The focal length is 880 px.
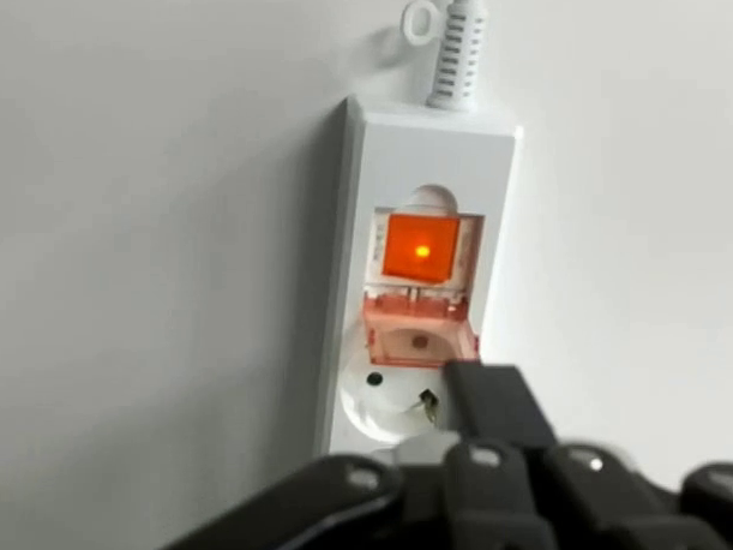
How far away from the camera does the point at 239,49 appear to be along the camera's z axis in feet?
0.901

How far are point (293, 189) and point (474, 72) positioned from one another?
0.228ft

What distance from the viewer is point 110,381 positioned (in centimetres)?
31.0

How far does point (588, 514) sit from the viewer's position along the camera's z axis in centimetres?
11.2

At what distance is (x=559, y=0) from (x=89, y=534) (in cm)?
25.4

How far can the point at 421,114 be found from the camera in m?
0.256

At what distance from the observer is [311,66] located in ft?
0.914

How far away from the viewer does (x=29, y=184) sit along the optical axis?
0.283 m

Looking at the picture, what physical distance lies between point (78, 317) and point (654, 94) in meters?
0.206

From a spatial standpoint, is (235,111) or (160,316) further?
(160,316)

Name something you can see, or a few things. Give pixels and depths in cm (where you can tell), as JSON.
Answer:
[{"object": "extension cable", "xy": [436, 157]}, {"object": "white table", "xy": [36, 186], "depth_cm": 28.3}]

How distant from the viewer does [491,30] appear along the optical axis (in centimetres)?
28.0

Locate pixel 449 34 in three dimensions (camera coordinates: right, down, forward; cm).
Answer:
(2.4, -6.9, 26.0)

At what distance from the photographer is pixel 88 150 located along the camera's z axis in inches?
11.06

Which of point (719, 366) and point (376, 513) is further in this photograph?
point (719, 366)

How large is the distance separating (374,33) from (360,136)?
0.145ft

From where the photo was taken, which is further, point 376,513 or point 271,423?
point 271,423

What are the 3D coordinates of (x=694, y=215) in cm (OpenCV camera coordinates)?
(11.2, -2.0, 30.9)
